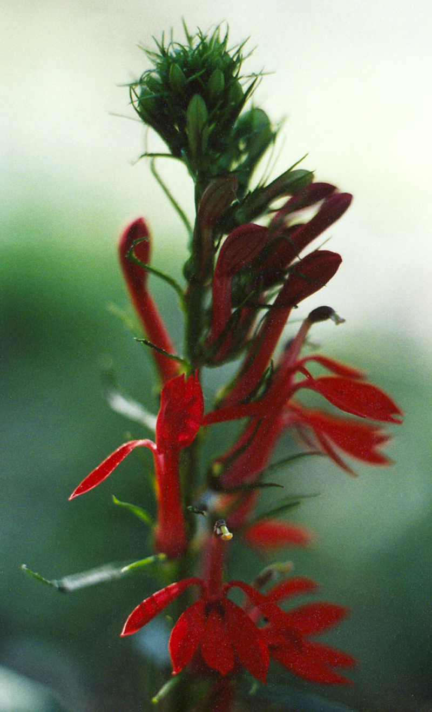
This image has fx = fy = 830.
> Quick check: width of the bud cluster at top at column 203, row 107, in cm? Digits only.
1.7
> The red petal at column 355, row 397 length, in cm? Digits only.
1.5
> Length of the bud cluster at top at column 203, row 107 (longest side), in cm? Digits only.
2.4
